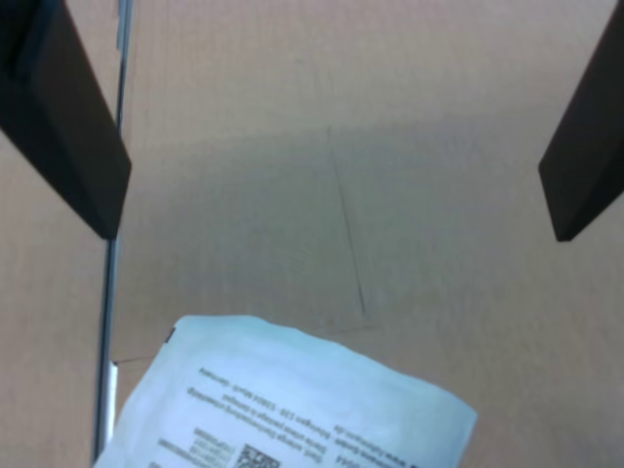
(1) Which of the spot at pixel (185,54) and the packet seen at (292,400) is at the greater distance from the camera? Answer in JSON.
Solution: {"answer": "spot at pixel (185,54)"}
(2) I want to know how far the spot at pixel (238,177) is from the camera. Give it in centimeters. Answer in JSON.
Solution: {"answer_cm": 20.7}
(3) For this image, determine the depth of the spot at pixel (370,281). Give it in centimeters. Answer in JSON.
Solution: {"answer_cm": 18.1}
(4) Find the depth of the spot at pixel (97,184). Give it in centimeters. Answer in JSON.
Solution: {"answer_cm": 10.2}
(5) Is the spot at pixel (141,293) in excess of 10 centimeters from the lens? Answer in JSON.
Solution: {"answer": true}
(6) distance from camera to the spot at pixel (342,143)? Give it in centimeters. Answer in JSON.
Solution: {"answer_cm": 21.6}
